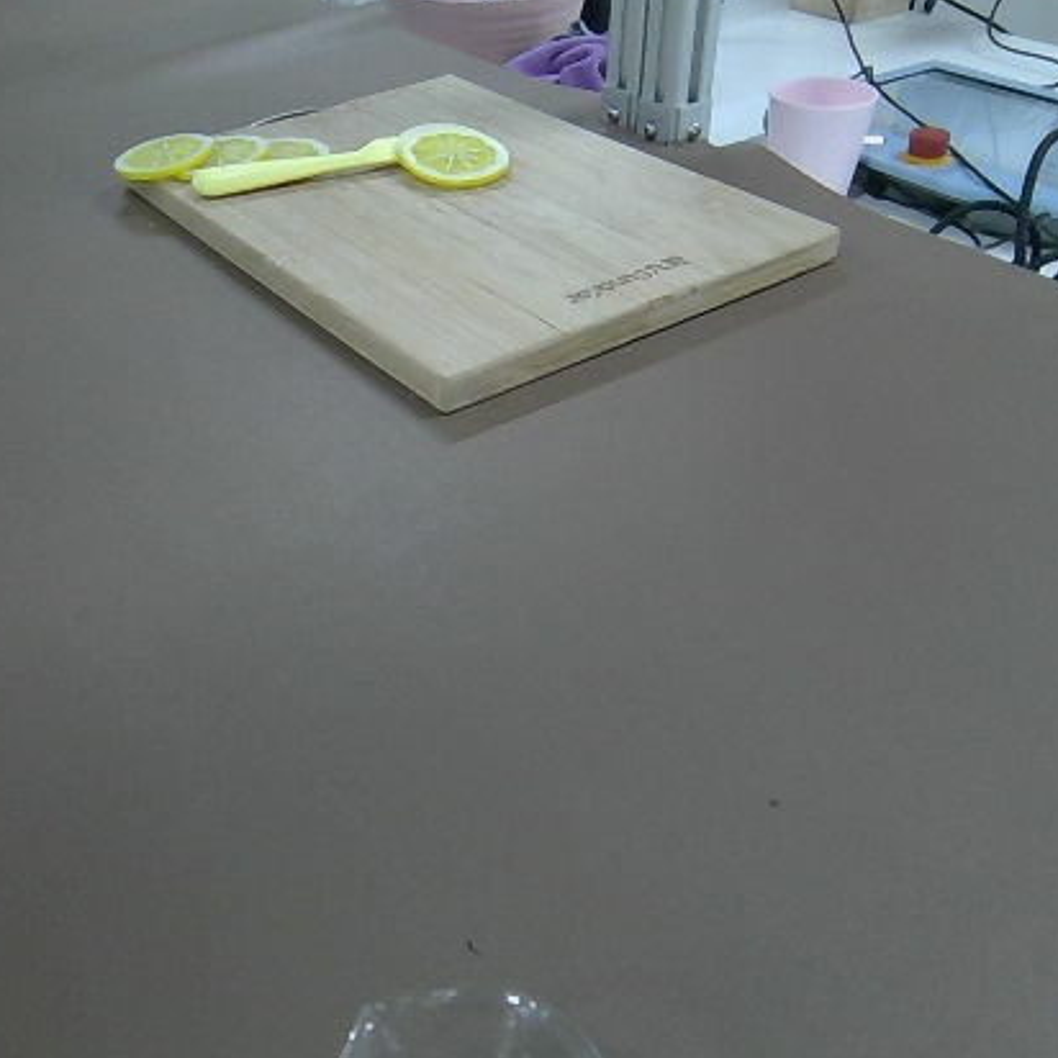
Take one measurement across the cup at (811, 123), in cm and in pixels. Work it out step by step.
True size ≈ 6.9 cm
Edge pixels: (768, 109), (860, 140)
Size in pixels = √((860 − 768)² + (140 − 109)²) = 97 px
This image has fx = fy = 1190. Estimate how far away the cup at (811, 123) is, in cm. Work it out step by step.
Depth = focal length × true size / size in pixels = 1190 × 6.9 / 97 = 84.6 cm
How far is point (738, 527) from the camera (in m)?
0.425
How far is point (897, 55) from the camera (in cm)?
117.8
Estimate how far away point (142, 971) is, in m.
0.293
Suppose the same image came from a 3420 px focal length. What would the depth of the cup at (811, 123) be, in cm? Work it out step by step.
Depth = focal length × true size / size in pixels = 3420 × 6.9 / 97 = 243.3 cm
